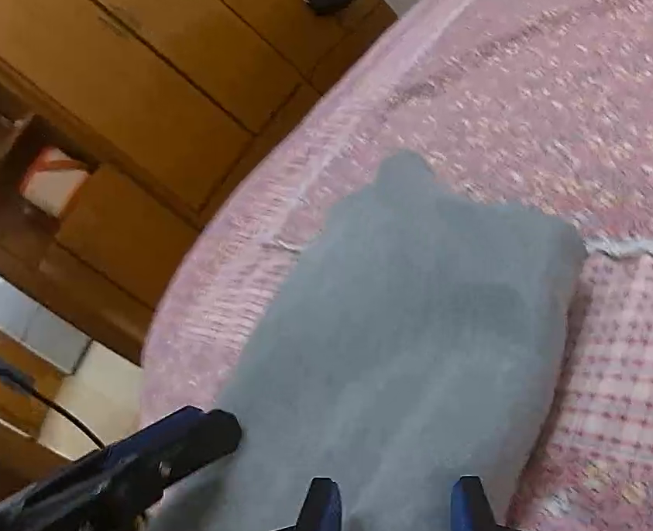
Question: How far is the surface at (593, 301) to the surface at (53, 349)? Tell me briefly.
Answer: Somewhere around 468.6 centimeters.

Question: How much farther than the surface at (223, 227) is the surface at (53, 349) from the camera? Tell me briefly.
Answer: The gap is 344.2 centimeters.

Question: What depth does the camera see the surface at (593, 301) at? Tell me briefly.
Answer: Maybe 13.7 centimeters.

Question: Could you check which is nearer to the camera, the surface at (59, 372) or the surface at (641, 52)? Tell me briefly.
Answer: The surface at (641, 52) is closer to the camera.

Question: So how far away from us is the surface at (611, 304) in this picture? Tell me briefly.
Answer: I'd say 13.1 centimeters.

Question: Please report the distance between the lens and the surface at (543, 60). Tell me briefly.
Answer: I'd say 26.4 centimeters.

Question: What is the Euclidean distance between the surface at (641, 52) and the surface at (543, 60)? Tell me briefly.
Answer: That's roughly 7.2 centimeters.

